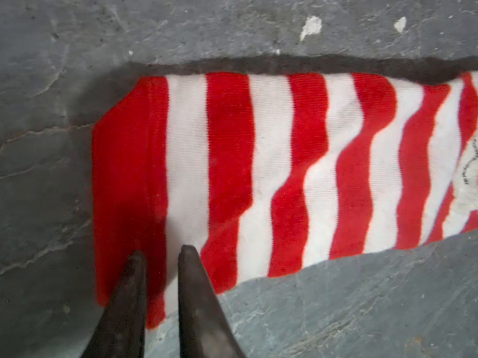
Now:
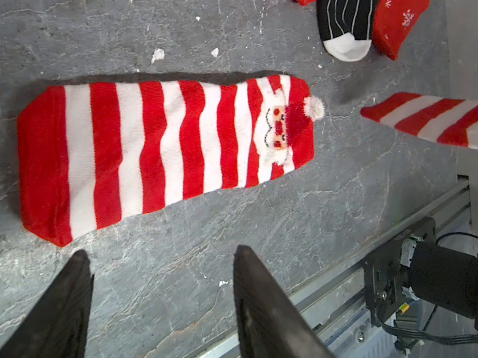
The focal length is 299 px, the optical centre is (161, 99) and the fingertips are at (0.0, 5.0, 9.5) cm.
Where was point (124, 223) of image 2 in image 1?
[238, 288]
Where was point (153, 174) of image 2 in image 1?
[290, 223]
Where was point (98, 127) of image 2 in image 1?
[217, 150]
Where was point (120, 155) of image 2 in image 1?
[248, 197]
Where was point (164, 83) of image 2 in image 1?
[329, 78]
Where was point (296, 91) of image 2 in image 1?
out of view
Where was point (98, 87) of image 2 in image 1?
[219, 81]
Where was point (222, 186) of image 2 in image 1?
[393, 247]
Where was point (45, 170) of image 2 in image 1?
[132, 212]
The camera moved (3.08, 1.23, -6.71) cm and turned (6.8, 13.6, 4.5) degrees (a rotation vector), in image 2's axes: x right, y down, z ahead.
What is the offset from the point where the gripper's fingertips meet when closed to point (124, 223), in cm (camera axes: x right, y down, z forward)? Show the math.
Match in image 1: (238, 288)
Lens distortion: small
Without the rotation = (238, 288) rotated by (-6.8, -13.6, -4.5) degrees = (185, 329)
Disparity in y = 329 - 223 = 106 px
Pixels from centre = 329 - 99 = 230 px
Depth = (focal length · move down - pixels from centre · move ahead) / disparity = (299 · 1.23 - 230 · (-6.71)) / 106 = (367.77 - (-1543.3)) / 106 = 1911.07 / 106 = 18.0 cm
Right of the camera ≈ -2.2 cm
Down from the camera ≈ 7.0 cm
Offset = (right, down, depth) - fingertips = (-2.2, 7.0, 18.0) - (0.0, 5.0, 9.5) = (-2.2, 2.0, 8.5) cm
Is that point where the fingertips would close? no
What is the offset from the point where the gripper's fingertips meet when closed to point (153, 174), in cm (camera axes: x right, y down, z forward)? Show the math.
Match in image 1: (290, 223)
Lens distortion: small
Without the rotation = (290, 223) rotated by (-6.8, -13.6, -4.5) degrees = (227, 248)
Disparity in x = 227 - 153 = 74 px
Pixels from centre = 227 - 161 = 66 px
Depth = (focal length · move right - pixels from centre · move ahead) / disparity = (299 · 3.08 - 66 · (-6.71)) / 74 = (920.92 - (-442.86)) / 74 = 1363.78 / 74 = 18.4 cm
Right of the camera ≈ -0.5 cm
Down from the camera ≈ 4.3 cm
Offset = (right, down, depth) - fingertips = (-0.5, 4.3, 18.4) - (0.0, 5.0, 9.5) = (-0.5, -0.7, 8.9) cm
Is that point where the fingertips would close? no
